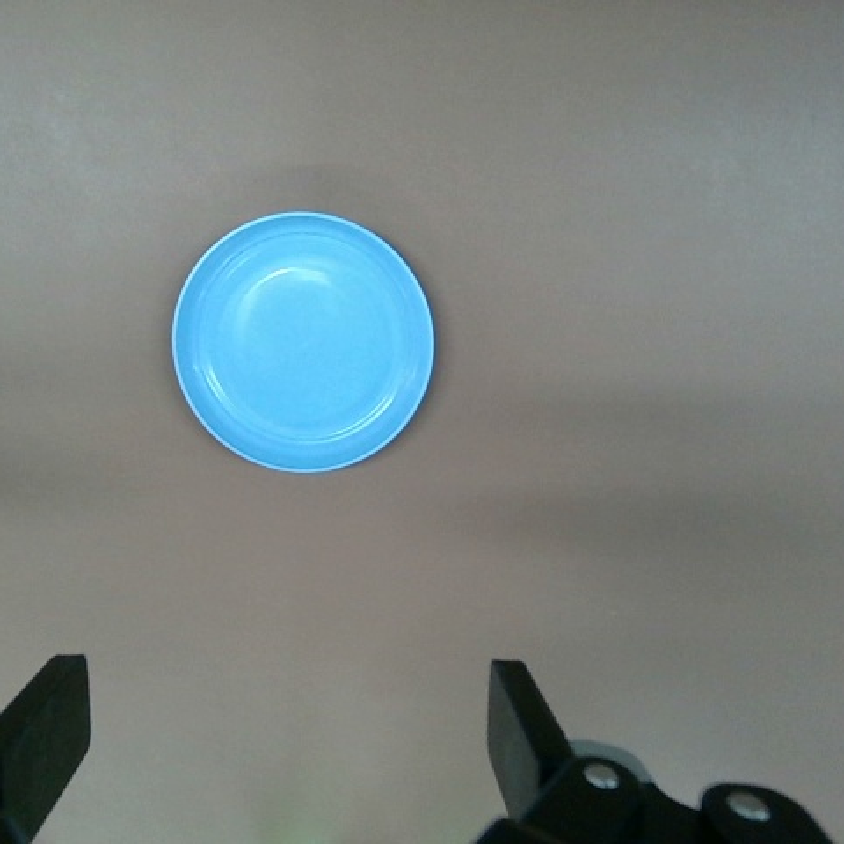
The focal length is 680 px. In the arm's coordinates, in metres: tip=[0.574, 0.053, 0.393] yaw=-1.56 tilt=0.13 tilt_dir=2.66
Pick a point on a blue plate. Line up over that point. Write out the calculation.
Blue plate: at (303, 329)
Where the gripper would land: (351, 388)
Offset right in the picture ≈ -0.038 m
Offset up in the picture ≈ 0.046 m
Picture right, in the arm's axes = (cos(yaw), sin(yaw)) = (cos(-1.56), sin(-1.56)) = (0.011, -1.000)
Picture up, in the arm's axes = (-sin(yaw), cos(yaw)) = (1.000, 0.011)
Move = offset right × picture right + offset up × picture up = -0.038 × (0.011, -1.000) + 0.046 × (1.000, 0.011) = (0.046, 0.039) m
Target = tip + move = (0.574, 0.053) + (0.046, 0.039) = (0.620, 0.092) m
Distance to move = √(0.046² + 0.039²) = 0.060 m
Lined up already (within 0.02 m)? 0.060 ≥ 0.02, so no
